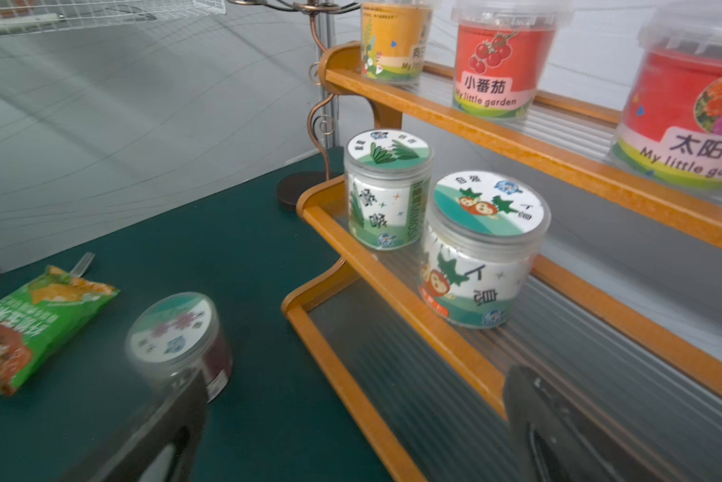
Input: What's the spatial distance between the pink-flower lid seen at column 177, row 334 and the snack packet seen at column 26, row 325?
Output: Somewhere around 22.5 centimetres.
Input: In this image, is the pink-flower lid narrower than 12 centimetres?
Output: Yes.
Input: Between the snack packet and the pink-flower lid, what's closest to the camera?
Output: The pink-flower lid is nearer the lens.
